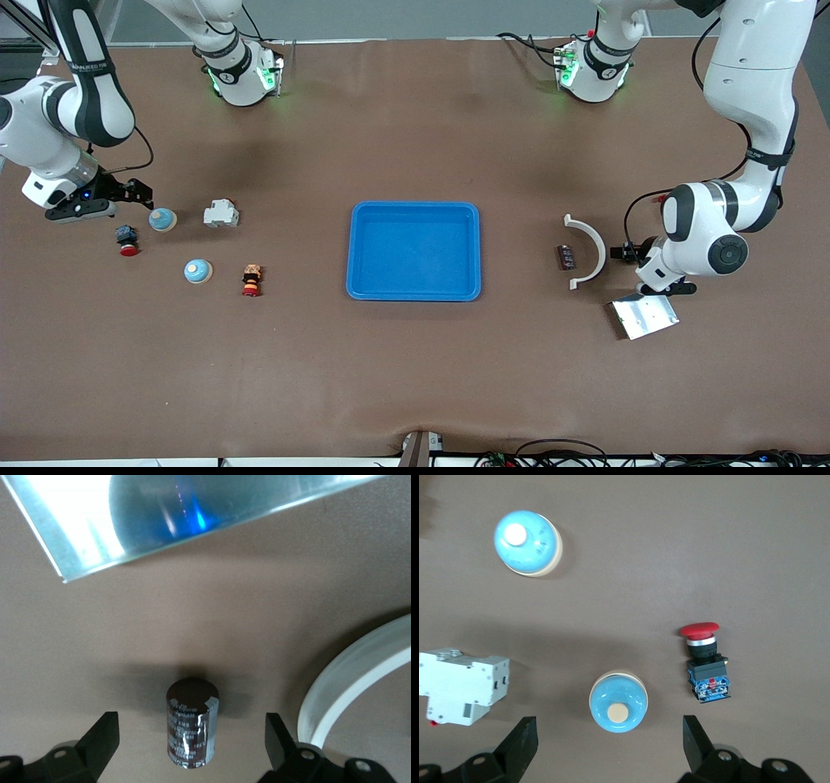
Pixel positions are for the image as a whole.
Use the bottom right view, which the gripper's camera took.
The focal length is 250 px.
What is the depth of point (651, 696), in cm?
27.8
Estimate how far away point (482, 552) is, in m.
0.265
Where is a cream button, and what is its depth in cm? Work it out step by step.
Location: (617, 706)
Endpoints: (607, 713), (628, 713)
Span in the image = 628 - 607 = 21 px
True span ≈ 2.0 cm
Distance from the camera = focal length × true span / span in the image = 250 × 2.0 / 21 = 23.8 cm
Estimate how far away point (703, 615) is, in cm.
27.1
